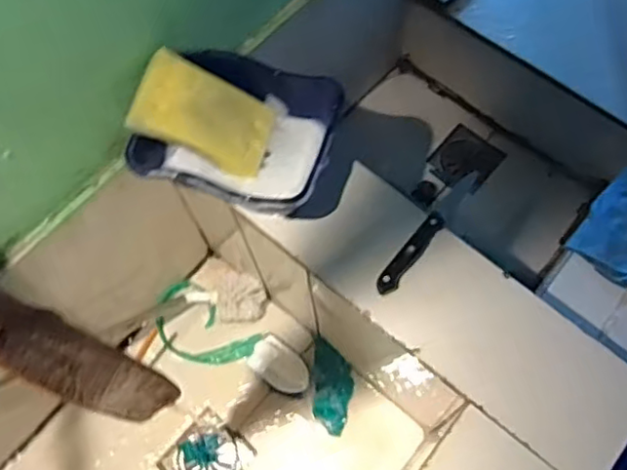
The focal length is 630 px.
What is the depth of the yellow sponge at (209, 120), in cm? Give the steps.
Opposite edges: (138, 85), (269, 142)
Physical span across the view ≈ 15.6 cm
Apparent span = √((269 - 138)² + (142 - 85)²) = 143 px
Depth = focal length · physical span / apparent span = 630 · 15.6 / 143 = 68.7 cm
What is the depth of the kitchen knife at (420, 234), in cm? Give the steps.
Opposite edges: (473, 172), (379, 294)
Physical span across the view ≈ 17.0 cm
Apparent span = √((473 - 379)² + (294 - 172)²) = 154 px
Depth = focal length · physical span / apparent span = 630 · 17.0 / 154 = 69.5 cm
